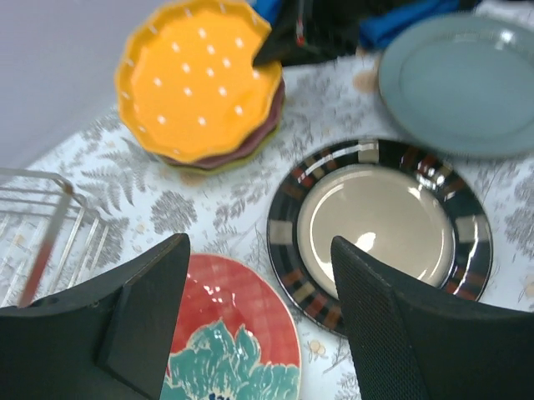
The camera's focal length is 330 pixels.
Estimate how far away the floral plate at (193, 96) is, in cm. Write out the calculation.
Actual size ≈ 15.8 cm
Edge pixels: (118, 99), (250, 64)
Size in pixels = √((250 − 118)² + (99 − 64)²) = 137 px
Depth = focal length × actual size ÷ size in pixels = 330 × 15.8 ÷ 137 = 38.1 cm
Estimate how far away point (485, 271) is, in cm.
30.7
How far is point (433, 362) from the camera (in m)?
0.061
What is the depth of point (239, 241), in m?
0.381
